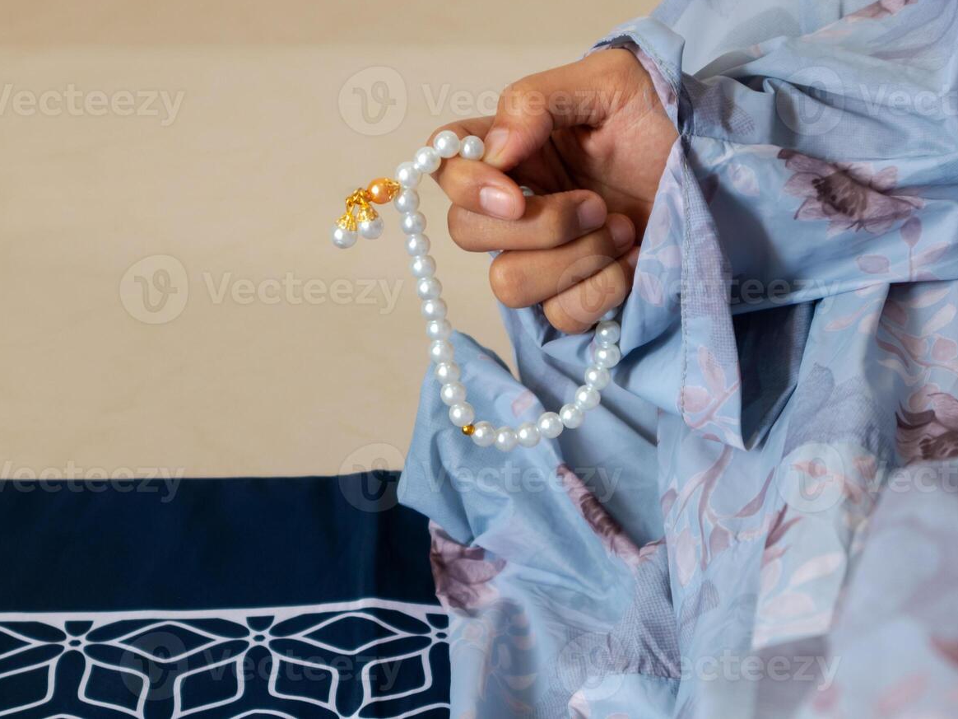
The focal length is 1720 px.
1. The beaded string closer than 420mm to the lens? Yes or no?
No
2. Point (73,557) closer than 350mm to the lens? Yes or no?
No
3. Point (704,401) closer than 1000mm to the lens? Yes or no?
Yes
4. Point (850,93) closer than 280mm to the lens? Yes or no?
No
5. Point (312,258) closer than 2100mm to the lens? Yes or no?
Yes
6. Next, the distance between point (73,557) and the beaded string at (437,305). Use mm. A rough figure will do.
About 176mm
